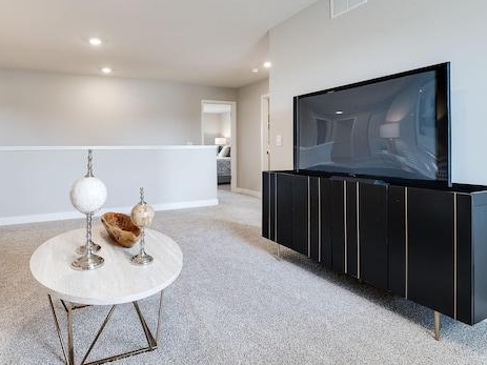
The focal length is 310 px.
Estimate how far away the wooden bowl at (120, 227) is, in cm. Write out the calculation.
Endpoints: (107, 212), (133, 246)
Actual size ≈ 25.0 cm
Apparent size = √((133 − 107)² + (246 − 212)²) = 43 px
Distance from the camera = focal length × actual size ÷ apparent size = 310 × 25.0 ÷ 43 = 180.2 cm
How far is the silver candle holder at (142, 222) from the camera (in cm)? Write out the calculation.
Endpoints: (142, 187), (142, 265)
Actual size ≈ 38.5 cm
Apparent size = 265 − 187 = 78 px
Distance from the camera = focal length × actual size ÷ apparent size = 310 × 38.5 ÷ 78 = 153.0 cm
